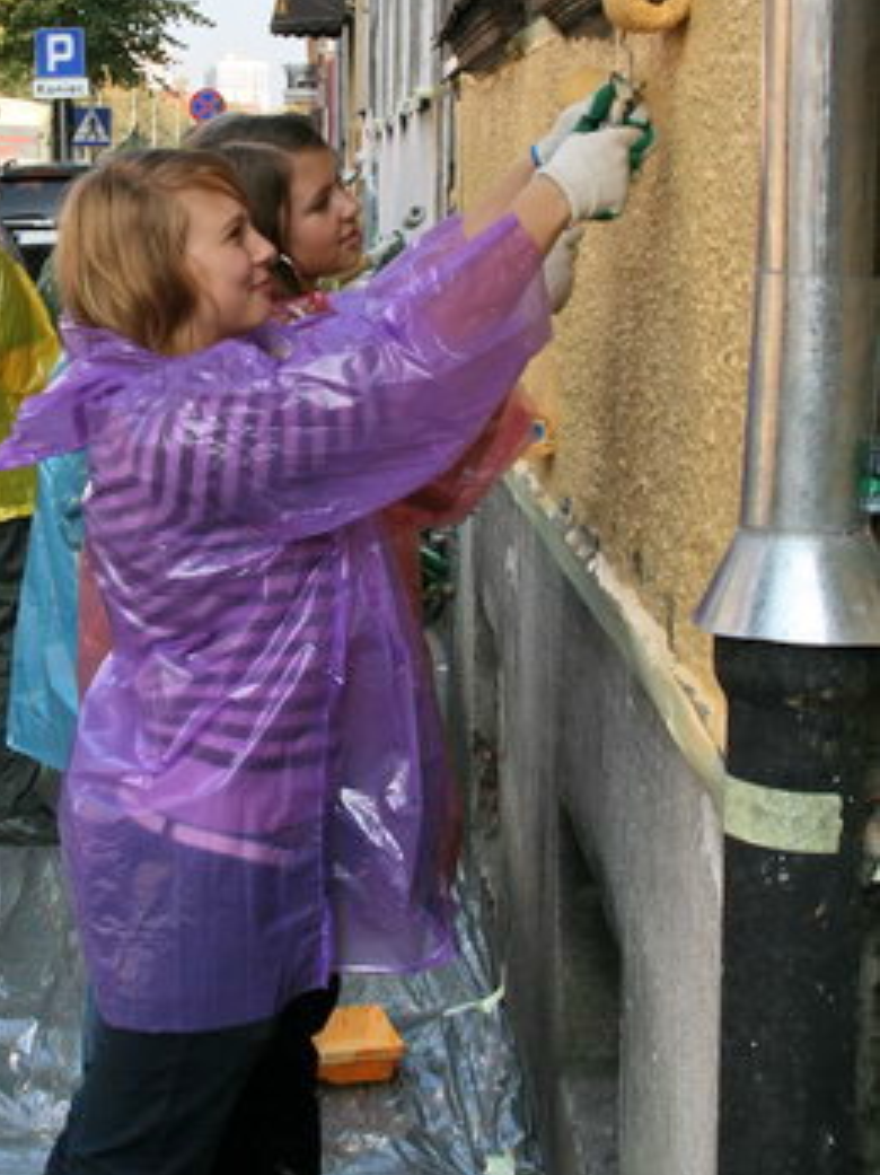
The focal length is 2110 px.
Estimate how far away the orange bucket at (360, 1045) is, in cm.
417.2
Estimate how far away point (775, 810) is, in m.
1.82
